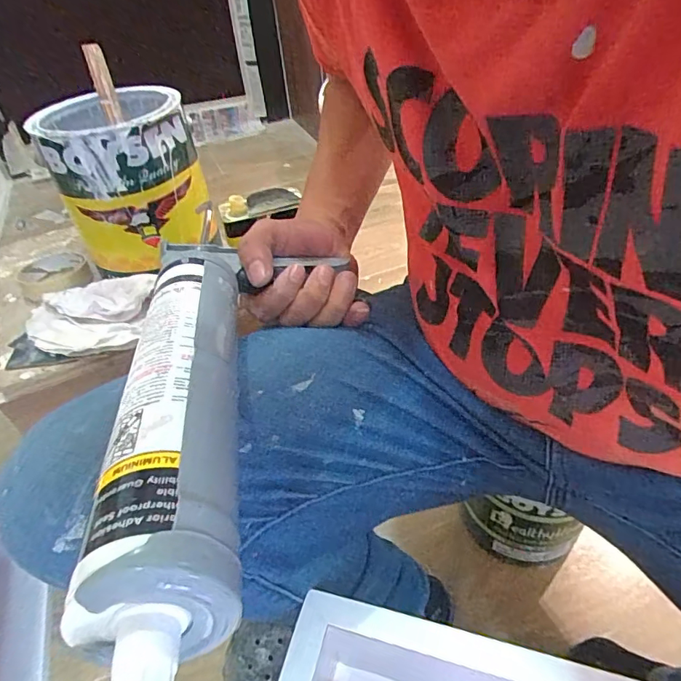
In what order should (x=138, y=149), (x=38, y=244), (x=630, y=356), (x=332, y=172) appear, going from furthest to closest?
(x=38, y=244)
(x=138, y=149)
(x=332, y=172)
(x=630, y=356)

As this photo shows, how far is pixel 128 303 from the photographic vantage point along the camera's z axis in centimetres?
56.3

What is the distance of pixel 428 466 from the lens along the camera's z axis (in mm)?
342

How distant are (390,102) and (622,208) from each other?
14.2 centimetres

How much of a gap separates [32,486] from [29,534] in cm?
2.2

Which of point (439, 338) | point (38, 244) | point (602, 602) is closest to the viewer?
point (439, 338)

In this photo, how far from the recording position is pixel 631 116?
6.61 inches

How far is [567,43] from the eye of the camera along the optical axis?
172mm

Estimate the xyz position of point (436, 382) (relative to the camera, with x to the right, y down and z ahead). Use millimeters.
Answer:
(68, 30, 347)

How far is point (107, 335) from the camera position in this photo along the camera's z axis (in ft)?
1.786

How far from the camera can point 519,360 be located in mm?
300

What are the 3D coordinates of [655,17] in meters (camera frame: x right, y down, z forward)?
(0.094, -0.096, 0.145)

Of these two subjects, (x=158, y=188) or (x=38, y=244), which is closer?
(x=158, y=188)

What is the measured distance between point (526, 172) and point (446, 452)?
19.6 cm

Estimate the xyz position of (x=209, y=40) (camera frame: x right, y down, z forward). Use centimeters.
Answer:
(-47.8, -109.2, 177.7)

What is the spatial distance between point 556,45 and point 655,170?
0.057 metres

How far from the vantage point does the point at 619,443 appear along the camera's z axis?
0.903 ft

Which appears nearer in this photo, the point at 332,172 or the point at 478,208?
the point at 478,208

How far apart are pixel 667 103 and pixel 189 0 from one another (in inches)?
78.14

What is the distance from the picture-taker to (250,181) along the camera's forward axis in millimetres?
1825

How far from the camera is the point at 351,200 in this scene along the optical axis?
448mm

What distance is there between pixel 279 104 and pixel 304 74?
207 millimetres

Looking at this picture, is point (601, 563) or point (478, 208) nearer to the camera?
point (478, 208)
